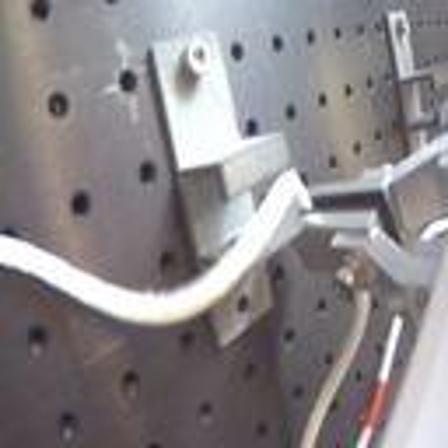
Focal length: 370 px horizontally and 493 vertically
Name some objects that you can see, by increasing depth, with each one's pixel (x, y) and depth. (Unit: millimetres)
- silver metal bracket: [218, 169]; 108 mm
- red and white cable: [369, 414]; 209 mm
- silver metal bracket: [407, 82]; 221 mm

